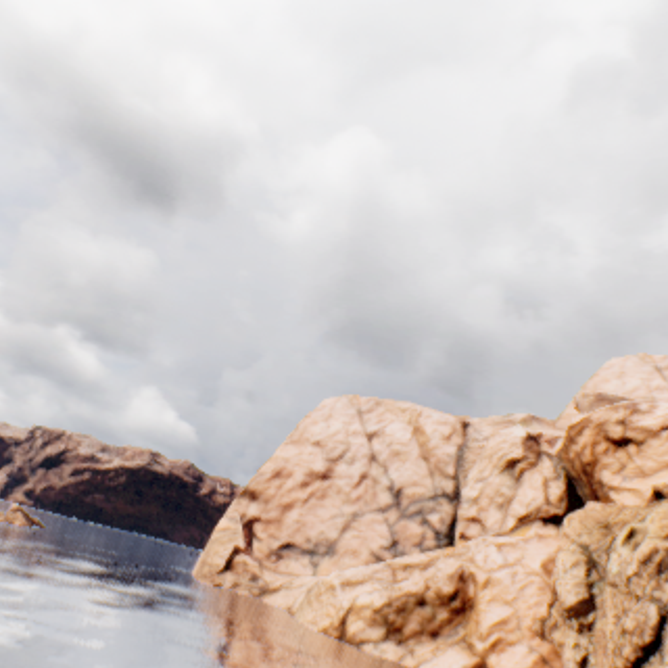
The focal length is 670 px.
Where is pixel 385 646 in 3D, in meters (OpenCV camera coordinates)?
(3.40, 24.29, 56.48)

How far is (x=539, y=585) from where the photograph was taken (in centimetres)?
5879

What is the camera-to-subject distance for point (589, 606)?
46.9 m

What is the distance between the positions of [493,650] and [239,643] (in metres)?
20.7

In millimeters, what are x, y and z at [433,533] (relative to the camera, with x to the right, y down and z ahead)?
(10652, 22715, 82638)

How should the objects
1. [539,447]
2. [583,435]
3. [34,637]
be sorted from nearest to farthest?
[34,637]
[583,435]
[539,447]

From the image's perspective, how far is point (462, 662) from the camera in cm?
5427

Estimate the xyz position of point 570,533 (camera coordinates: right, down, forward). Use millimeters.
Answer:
(16719, 14228, 53303)

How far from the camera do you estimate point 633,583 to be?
149 ft

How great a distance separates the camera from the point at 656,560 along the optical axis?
1796 inches

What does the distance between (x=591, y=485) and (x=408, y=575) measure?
18769 millimetres

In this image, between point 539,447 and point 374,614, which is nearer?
point 374,614

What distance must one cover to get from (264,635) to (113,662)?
20736 mm

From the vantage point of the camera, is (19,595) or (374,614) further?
(374,614)

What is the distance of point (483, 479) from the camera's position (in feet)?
246

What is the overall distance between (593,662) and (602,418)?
26.8m

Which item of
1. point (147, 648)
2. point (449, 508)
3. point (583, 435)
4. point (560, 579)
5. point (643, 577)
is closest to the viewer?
point (147, 648)

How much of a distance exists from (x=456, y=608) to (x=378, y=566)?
8.20 m

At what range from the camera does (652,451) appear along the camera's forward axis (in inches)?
2553

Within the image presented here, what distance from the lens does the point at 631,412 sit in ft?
220

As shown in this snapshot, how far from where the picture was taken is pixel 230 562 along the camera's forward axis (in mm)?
76552

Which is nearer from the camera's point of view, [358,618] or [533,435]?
[358,618]

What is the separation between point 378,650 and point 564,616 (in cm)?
1512
